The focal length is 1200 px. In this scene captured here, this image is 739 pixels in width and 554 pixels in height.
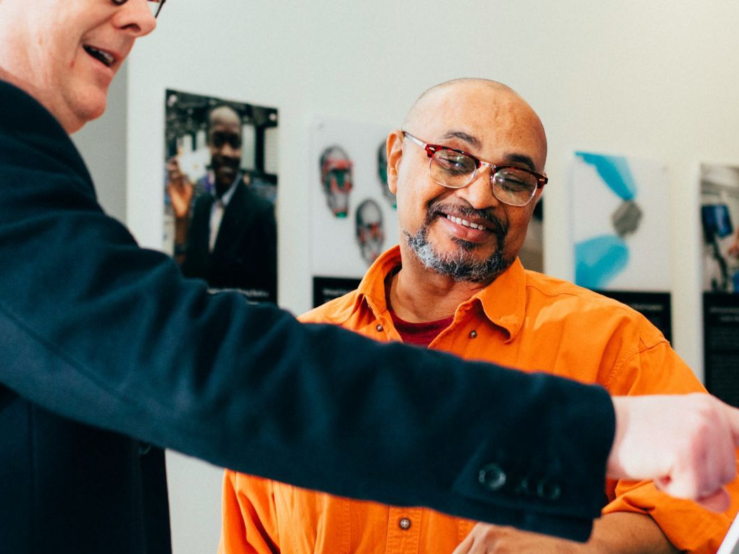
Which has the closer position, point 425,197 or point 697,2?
point 425,197

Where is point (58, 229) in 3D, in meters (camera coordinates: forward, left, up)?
(0.96, 0.25, 0.04)

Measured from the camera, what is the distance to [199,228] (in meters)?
3.88

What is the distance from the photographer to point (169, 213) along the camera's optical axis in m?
3.81

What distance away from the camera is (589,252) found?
5095 millimetres

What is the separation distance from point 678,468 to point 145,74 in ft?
10.1

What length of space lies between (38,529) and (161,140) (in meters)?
2.85

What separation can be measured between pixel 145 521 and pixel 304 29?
10.5 feet

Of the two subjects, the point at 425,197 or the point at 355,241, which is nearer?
the point at 425,197

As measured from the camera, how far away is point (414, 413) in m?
0.97

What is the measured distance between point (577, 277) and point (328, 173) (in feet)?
4.40

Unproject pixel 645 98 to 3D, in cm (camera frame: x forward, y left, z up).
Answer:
(540, -123, 80)

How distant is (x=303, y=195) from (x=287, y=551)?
2.12 m

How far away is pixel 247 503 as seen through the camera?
7.39ft

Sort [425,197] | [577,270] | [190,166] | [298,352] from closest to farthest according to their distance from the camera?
[298,352], [425,197], [190,166], [577,270]

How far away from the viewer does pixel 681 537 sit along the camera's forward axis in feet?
6.48

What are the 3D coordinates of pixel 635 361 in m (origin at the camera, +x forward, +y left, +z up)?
(2.23, -0.49, -0.15)

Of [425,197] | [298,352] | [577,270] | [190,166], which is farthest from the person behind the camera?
[577,270]

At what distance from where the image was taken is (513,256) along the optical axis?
7.92 ft

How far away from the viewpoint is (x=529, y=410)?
39.0 inches

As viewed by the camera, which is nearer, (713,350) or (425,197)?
(425,197)

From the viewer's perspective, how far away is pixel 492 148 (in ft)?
7.78

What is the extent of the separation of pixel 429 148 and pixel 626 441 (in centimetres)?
144
